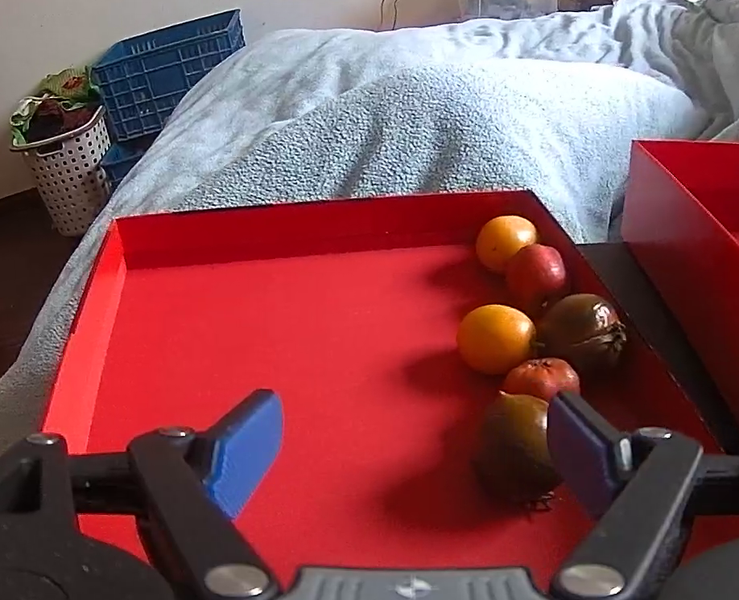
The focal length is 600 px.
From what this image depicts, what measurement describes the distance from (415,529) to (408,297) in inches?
5.14

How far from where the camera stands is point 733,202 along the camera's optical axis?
0.34 m

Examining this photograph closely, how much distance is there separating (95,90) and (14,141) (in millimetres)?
300

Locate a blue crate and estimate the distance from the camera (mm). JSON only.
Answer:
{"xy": [168, 71], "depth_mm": 1596}

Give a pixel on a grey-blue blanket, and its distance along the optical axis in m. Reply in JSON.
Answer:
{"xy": [458, 120], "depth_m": 0.381}

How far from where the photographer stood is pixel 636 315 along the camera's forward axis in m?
0.29

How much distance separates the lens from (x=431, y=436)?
0.23 m

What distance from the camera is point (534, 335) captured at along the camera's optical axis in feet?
0.85

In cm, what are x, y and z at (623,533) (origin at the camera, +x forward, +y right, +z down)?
(6.7, 3.1, 3.0)

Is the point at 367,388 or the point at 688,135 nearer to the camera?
the point at 367,388

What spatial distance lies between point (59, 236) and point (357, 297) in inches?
72.33

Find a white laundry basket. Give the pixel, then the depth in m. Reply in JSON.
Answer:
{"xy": [63, 160], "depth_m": 1.579}

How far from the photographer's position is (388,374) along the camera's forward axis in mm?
261

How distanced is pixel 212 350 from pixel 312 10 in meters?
1.81

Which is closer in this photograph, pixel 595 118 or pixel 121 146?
pixel 595 118

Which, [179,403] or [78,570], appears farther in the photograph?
[179,403]

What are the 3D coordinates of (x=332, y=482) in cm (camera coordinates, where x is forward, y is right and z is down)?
(21.7, -1.4, 6.8)

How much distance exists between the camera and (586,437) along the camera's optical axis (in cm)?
11.3

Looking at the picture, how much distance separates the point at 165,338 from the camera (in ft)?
0.92

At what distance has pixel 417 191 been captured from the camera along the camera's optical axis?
1.259ft
